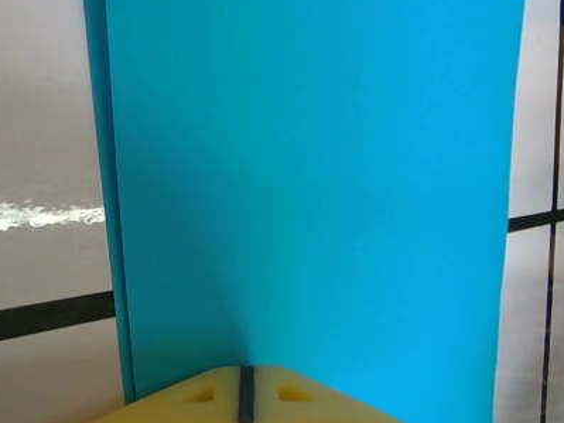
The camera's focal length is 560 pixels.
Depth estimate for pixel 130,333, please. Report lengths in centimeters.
8.1 centimeters.
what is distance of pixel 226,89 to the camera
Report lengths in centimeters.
8.4 centimeters.
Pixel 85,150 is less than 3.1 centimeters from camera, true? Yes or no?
No.
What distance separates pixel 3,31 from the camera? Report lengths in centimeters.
6.6 centimeters.
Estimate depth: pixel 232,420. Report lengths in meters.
0.073 meters.
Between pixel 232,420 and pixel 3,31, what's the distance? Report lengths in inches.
2.3 inches.
